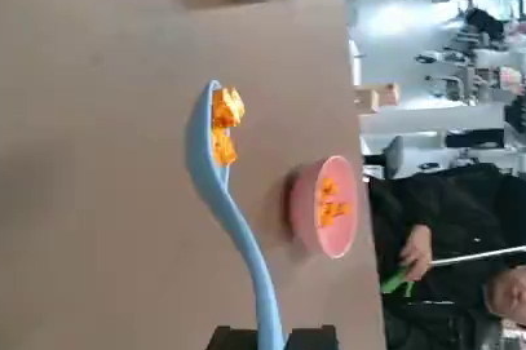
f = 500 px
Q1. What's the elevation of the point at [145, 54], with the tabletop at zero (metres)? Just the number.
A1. 0.000

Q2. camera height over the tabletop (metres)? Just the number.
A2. 0.294

